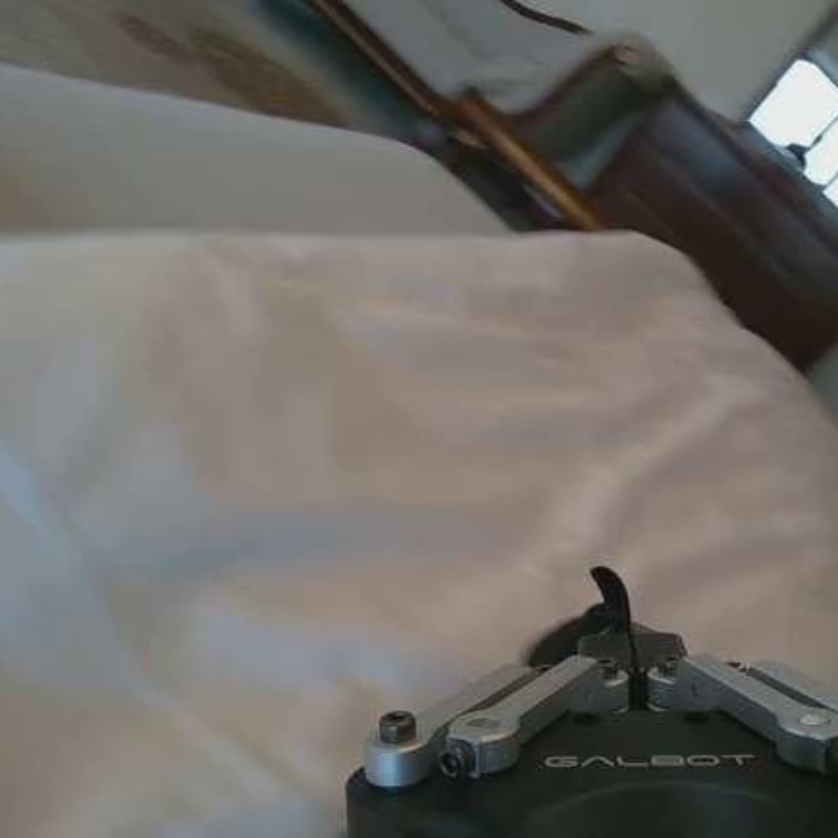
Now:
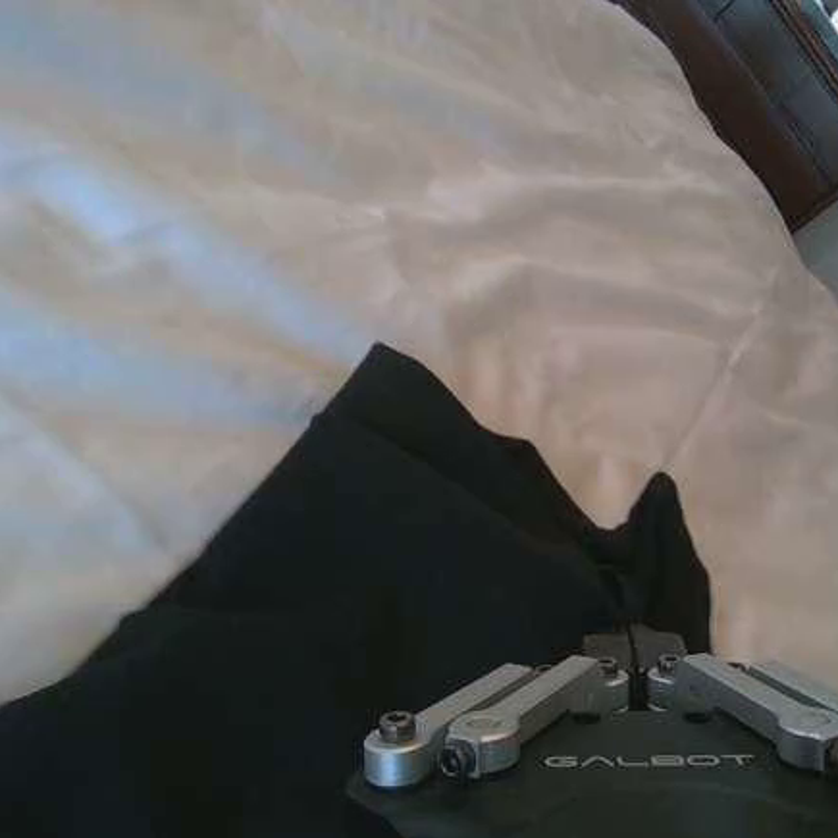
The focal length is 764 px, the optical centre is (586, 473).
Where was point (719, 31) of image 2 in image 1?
[714, 205]
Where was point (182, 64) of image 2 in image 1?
[394, 502]
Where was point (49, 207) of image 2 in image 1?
[352, 683]
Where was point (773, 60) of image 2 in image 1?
[767, 223]
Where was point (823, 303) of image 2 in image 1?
out of view
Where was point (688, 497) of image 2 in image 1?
hidden
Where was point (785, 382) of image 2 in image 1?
out of view
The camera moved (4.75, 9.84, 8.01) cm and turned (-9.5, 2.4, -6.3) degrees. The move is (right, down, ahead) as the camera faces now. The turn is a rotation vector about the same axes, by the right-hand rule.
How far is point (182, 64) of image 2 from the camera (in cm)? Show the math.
Match in image 1: (394, 502)
Lens distortion: small
Without the rotation = (394, 502) rotated by (9.5, -2.4, 6.3) degrees = (362, 351)
Shift in y = 351 − 64 = 287 px
Pixels from centre = 351 − 473 = -122 px
Depth = (focal length × move down − pixels from centre × move ahead) ÷ shift = (764 × 9.84 − (-122) × 8.01) ÷ 287 = (7517.76 − (-977.22)) ÷ 287 = 8494.98 ÷ 287 = 29.6 cm
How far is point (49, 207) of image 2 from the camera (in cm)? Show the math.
Match in image 1: (352, 683)
Lens distortion: small
Without the rotation = (352, 683) rotated by (9.5, -2.4, 6.3) degrees = (309, 526)
Shift in y = 526 − 207 = 319 px
Pixels from centre = 526 − 473 = 53 px
Depth = (focal length × move down − pixels from centre × move ahead) ÷ shift = (764 × 9.84 − 53 × 8.01) ÷ 319 = (7517.76 − 424.53) ÷ 319 = 7093.23 ÷ 319 = 22.2 cm
